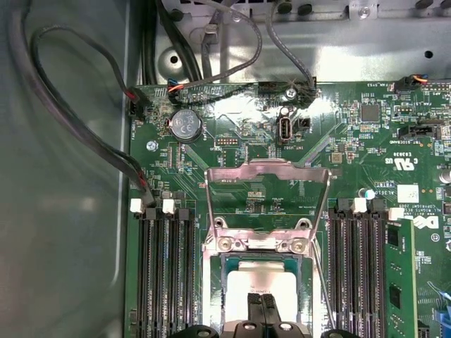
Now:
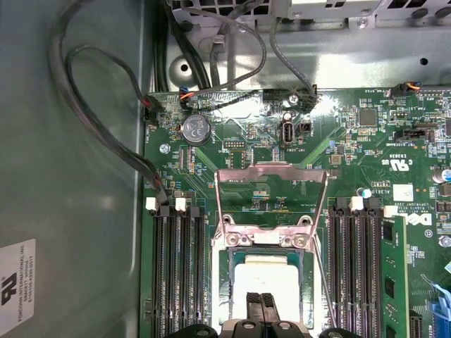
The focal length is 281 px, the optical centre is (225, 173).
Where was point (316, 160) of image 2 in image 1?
[315, 158]
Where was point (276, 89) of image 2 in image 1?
[272, 82]
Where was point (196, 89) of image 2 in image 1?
[187, 81]
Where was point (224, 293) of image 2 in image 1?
[216, 303]
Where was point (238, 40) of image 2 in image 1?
[232, 30]
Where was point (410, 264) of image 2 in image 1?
[416, 271]
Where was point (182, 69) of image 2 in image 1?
[172, 61]
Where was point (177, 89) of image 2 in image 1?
[165, 82]
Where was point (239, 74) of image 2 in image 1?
[232, 66]
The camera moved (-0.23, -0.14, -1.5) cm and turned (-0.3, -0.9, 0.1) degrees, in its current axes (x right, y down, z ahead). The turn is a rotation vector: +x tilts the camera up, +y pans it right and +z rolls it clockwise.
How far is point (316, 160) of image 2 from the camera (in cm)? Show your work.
Same point in image 1: (315, 158)
Lens distortion: small
With the camera's turn undone = (315, 158) rotated by (0.3, 0.9, -0.1) degrees = (320, 156)
Shift in x = 320 - 316 = 4 px, too small to triangulate
Depth by eye ≈ 19.9 cm
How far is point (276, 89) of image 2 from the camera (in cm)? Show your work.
Same point in image 1: (272, 82)
Lens distortion: small
With the camera's turn undone = (272, 82) rotated by (0.3, 0.9, -0.1) degrees = (276, 80)
Shift in y = 80 - 89 = -9 px, too small to triangulate
Depth by eye ≈ 19.9 cm
